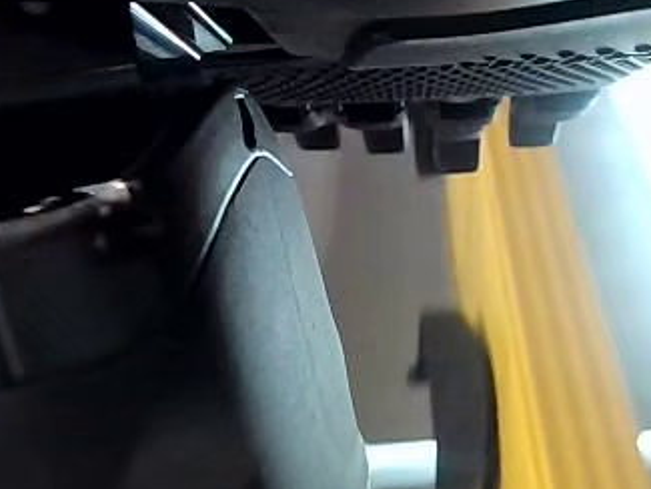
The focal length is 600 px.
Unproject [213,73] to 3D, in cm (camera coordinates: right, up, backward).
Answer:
(-1.4, 2.2, -7.7)

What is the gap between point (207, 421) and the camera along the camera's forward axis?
0.207 feet

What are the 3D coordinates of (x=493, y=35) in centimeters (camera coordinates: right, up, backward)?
(1.8, 2.2, -6.1)

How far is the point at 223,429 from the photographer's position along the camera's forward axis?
64 mm

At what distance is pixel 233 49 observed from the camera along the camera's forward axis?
0.242 feet

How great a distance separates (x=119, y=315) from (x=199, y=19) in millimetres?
35

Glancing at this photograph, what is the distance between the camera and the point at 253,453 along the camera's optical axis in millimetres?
67

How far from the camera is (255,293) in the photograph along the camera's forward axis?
0.072 metres

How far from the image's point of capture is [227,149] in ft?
0.231

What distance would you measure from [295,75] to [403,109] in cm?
3.9

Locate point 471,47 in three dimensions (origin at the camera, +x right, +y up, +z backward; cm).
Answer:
(1.6, 2.2, -6.5)

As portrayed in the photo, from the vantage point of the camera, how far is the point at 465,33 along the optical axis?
0.061m

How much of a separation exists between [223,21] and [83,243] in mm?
32

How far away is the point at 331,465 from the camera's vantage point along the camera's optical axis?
9.4 centimetres

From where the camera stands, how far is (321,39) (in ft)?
0.214

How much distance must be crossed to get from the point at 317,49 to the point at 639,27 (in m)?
0.035

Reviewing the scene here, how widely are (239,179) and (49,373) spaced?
0.095 ft
